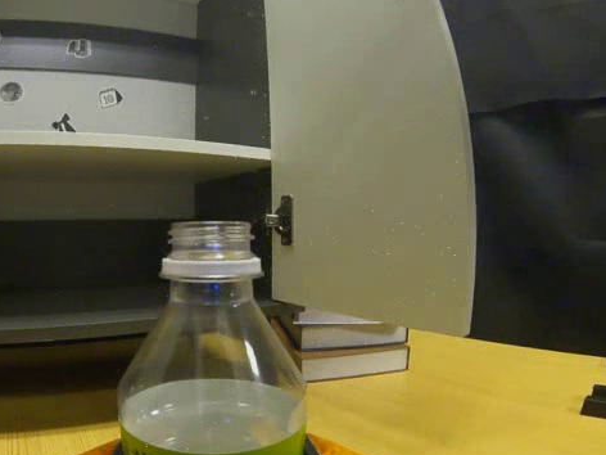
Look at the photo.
If I'm looking through this camera, how far away is the cabinet near (67, 152)? Report lengths in cm. Leave out the unit. -> 34.6
Where in the image can you see the bottle? -> (212, 437)
depth of the surface at (471, 393)
Report lengths in cm. Leave out the unit. -> 44.6
